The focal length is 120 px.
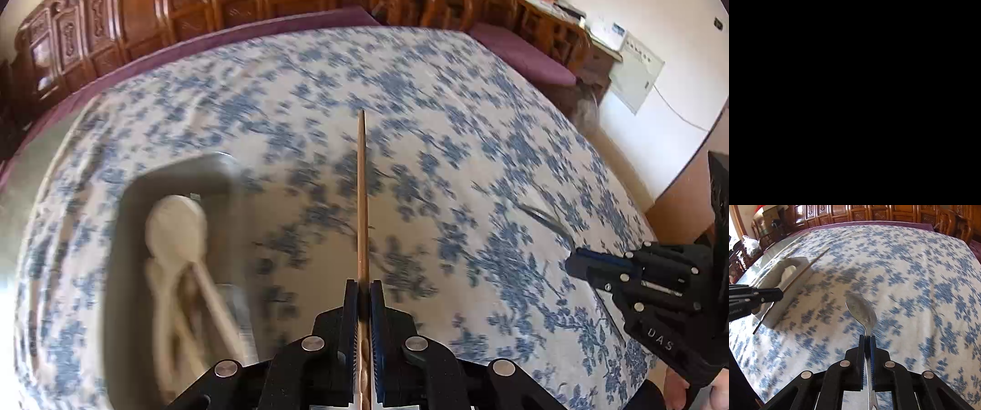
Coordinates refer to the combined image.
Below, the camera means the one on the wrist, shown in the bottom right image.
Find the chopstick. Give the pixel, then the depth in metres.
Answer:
[807, 267], 0.309 metres

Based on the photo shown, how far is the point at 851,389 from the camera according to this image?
0.210 feet

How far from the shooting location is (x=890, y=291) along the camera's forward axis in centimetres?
24.4

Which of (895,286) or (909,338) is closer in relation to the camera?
(909,338)

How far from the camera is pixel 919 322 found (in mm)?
189

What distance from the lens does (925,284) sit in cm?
23.9

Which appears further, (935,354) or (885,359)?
(935,354)

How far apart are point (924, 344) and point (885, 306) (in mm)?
98

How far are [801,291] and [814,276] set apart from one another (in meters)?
0.056

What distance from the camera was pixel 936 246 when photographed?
0.344 m

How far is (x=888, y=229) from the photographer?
48.3 cm

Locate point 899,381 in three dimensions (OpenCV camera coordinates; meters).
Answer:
(0.025, 0.042, 0.059)

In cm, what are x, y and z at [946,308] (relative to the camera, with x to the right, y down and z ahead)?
(17.7, 0.1, 19.2)

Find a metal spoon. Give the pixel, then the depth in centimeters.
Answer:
(861, 312), 15.6 centimeters

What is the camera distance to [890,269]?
28.8 centimetres

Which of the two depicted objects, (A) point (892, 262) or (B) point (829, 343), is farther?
(A) point (892, 262)

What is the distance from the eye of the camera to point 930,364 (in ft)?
0.470

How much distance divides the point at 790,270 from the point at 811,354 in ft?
0.836

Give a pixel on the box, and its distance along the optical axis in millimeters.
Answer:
(773, 314), 236 millimeters

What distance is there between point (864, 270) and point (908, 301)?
14.2 centimetres
